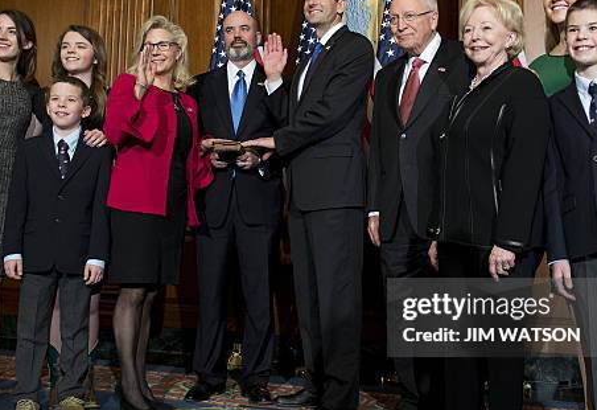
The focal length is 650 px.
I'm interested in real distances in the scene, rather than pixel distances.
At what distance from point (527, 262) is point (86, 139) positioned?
172 cm

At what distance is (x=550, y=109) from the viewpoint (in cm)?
202

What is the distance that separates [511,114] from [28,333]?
1.90m

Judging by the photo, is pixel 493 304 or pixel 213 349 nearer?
pixel 493 304

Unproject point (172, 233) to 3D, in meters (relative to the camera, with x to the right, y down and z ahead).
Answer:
(-0.51, 0.12, 2.66)

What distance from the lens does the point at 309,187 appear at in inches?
106

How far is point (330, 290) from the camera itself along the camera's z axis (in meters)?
2.63

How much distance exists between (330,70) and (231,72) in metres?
0.65

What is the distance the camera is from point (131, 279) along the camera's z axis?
251 centimetres

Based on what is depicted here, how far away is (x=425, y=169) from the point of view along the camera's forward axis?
7.94ft

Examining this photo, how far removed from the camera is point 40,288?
98.5 inches

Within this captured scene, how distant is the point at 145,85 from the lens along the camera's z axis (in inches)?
102

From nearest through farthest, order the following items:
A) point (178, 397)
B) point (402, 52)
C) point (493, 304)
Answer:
point (493, 304), point (178, 397), point (402, 52)

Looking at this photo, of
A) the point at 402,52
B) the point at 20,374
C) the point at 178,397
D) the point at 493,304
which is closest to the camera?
the point at 493,304

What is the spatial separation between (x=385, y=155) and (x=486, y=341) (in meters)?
0.87

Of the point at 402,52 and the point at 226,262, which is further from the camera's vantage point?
the point at 402,52

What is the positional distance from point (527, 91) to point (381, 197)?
76 centimetres

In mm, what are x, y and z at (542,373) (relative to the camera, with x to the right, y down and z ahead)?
(1239, 856, 3260)

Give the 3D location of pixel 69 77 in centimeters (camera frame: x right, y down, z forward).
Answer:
(-92, -51, 267)

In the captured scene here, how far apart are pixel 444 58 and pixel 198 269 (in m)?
1.46

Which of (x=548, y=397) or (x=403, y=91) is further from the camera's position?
(x=548, y=397)

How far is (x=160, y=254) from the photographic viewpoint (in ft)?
8.51

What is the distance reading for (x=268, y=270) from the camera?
10.1ft
